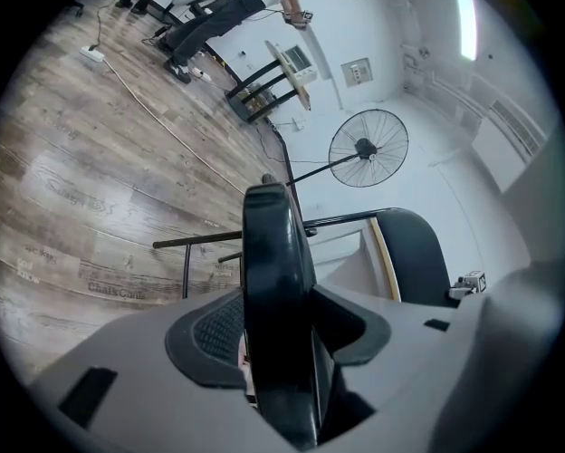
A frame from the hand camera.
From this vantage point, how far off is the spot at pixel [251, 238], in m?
approx. 0.100 m
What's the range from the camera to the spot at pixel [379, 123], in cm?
approx. 81.1 cm
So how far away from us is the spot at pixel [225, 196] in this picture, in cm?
approx. 83.8 cm
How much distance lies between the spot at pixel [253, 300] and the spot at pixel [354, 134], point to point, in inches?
approx. 52.2 in
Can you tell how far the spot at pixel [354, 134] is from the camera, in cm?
approx. 93.0 cm
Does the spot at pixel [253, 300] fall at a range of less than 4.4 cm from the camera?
no
